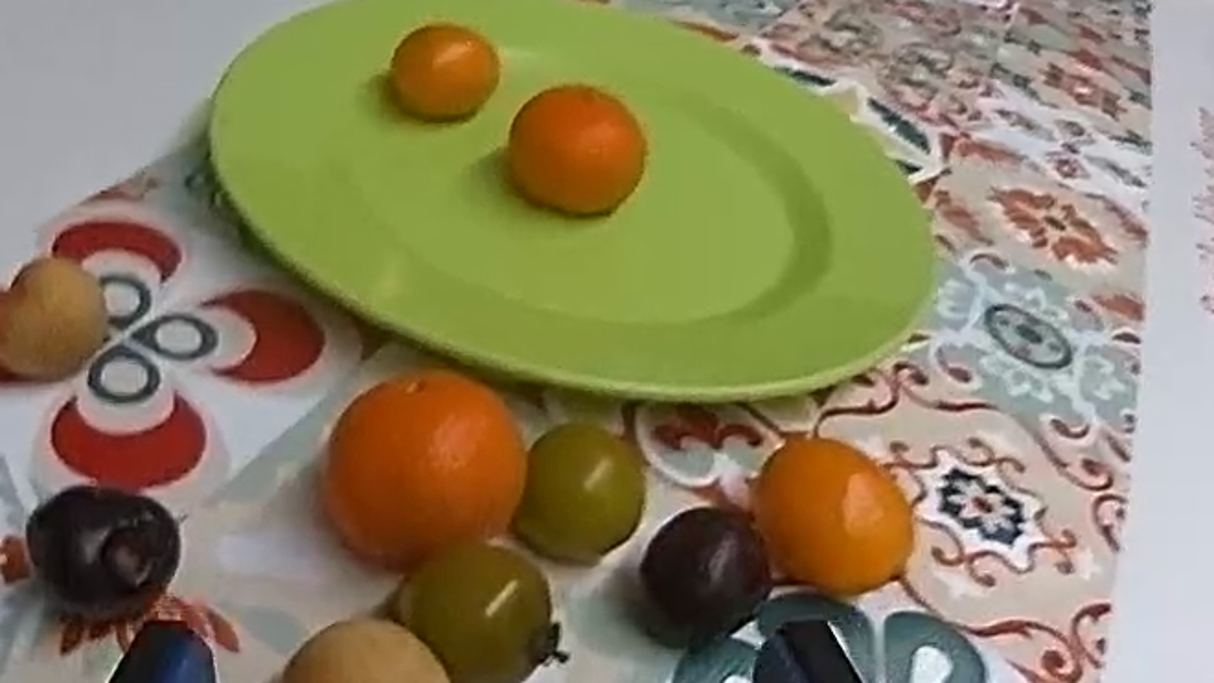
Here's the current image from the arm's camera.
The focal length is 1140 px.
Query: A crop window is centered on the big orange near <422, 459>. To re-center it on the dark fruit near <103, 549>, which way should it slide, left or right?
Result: Left.
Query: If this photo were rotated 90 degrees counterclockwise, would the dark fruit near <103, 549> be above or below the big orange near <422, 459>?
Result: Below.
